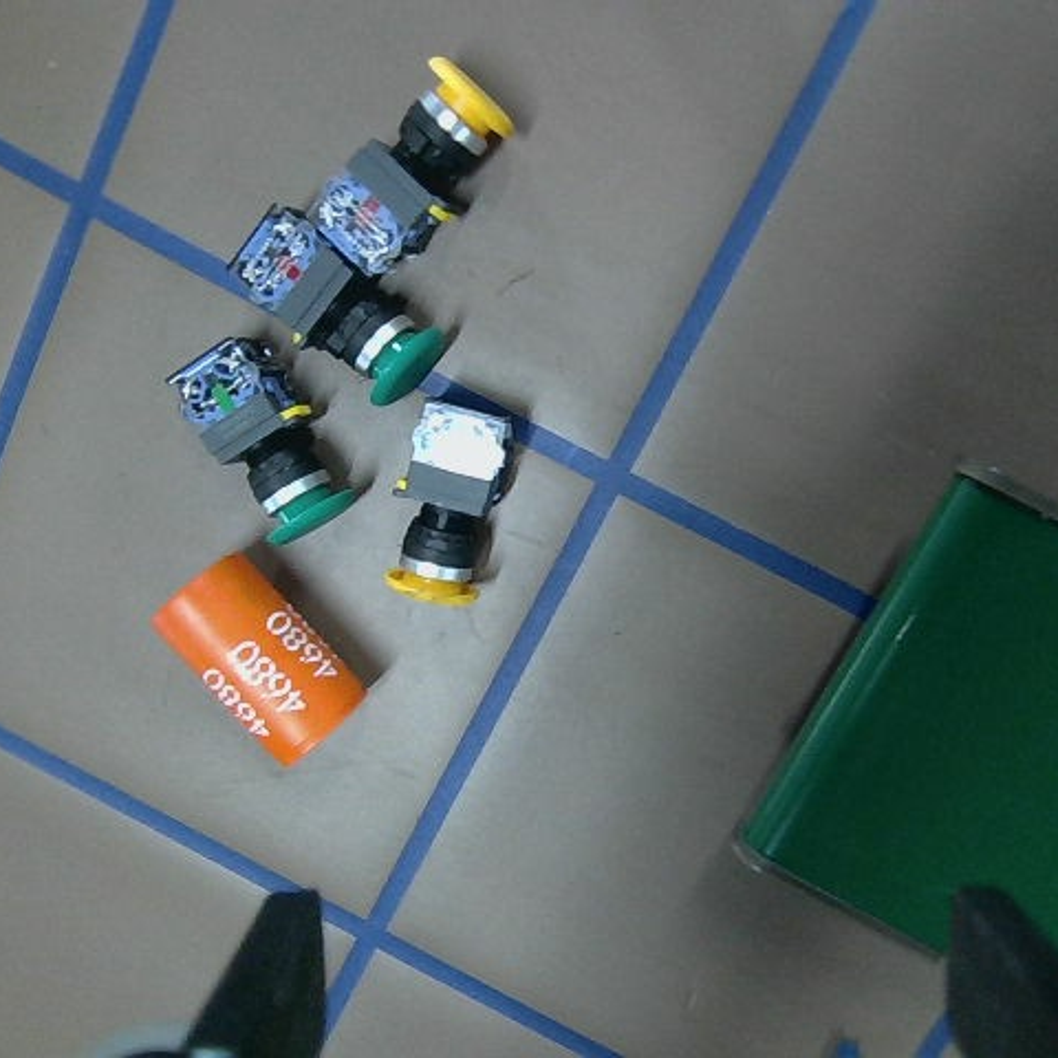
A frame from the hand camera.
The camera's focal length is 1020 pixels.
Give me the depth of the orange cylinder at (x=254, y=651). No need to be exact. Approximately 0.40 m
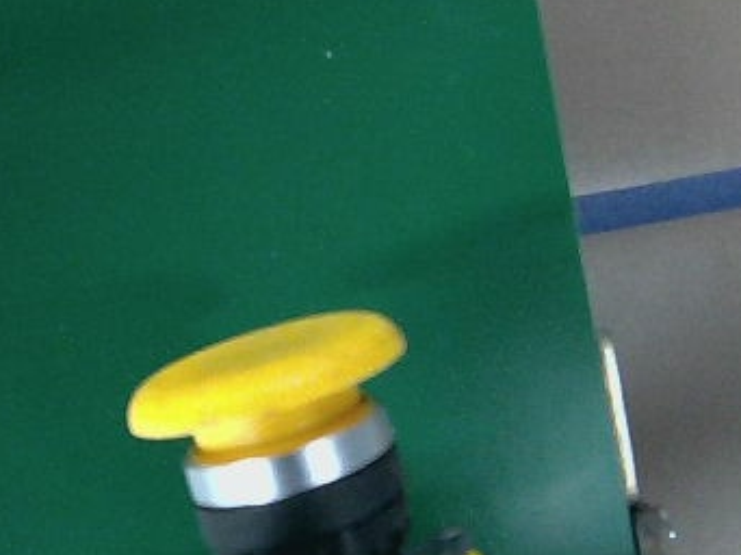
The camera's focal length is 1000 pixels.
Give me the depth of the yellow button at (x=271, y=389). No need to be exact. Approximately 0.14 m
